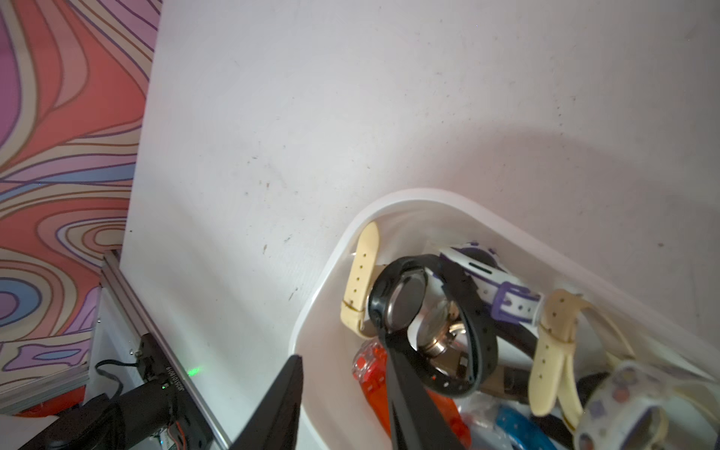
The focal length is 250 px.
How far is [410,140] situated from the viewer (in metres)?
0.188

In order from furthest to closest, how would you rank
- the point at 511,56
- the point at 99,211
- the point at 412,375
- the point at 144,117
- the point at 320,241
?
the point at 99,211 > the point at 144,117 > the point at 320,241 > the point at 511,56 > the point at 412,375

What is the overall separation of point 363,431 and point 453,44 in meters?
0.250

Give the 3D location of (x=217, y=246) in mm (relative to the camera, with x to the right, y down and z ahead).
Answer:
(-166, 25, 314)

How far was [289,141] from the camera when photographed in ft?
0.816

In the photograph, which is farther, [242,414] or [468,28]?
[242,414]

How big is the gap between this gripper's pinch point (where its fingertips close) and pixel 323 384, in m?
0.098

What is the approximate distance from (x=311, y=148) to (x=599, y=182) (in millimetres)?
203

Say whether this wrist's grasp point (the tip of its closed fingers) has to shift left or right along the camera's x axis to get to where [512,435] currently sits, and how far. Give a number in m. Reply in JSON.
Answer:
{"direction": "right", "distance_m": 0.083}

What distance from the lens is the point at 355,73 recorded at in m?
0.210

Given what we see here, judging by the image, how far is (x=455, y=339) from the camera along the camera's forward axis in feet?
0.449

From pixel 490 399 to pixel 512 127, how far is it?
15.2 cm

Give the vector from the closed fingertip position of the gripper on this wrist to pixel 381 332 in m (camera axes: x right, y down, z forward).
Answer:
(0.017, 0.007, 0.048)

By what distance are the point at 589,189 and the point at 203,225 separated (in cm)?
37.3

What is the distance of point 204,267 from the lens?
329mm

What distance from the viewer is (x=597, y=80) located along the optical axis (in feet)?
0.446

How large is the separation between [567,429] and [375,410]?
0.108 m

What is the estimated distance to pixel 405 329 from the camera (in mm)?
148

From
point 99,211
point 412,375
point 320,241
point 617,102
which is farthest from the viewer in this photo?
point 99,211

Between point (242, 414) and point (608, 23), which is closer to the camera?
point (608, 23)

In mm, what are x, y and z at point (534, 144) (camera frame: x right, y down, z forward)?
(110, -44, 150)

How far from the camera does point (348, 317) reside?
0.519 feet

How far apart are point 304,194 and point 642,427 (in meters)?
0.235

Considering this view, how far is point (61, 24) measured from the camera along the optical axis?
33.5cm

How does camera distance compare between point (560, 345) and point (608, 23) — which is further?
point (608, 23)

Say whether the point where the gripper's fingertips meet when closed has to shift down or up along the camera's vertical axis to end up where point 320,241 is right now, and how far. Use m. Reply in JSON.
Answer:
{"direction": "up", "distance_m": 0.036}

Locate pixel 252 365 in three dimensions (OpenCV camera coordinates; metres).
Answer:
(-0.112, 0.150, 0.286)
